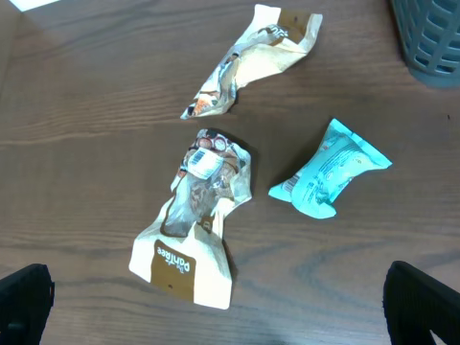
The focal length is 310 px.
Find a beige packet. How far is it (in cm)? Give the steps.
Location: (178, 259)
Edges: (177, 295), (210, 129)
Size in the image = √((210 - 177)² + (295 - 129)²) = 169 px
Actual size ≈ 22.1 cm
Depth = focal length · actual size / size in the image = 310 · 22.1 / 169 = 40.5 cm
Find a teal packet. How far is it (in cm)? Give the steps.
Location: (346, 156)
Edges: (300, 210), (363, 140)
Size in the image = √((363 - 300)² + (210 - 140)²) = 94 px
Actual size ≈ 11.4 cm
Depth = focal length · actual size / size in the image = 310 · 11.4 / 94 = 37.6 cm
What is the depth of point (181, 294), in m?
0.38
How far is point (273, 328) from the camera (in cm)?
35.9
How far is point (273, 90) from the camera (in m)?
0.45
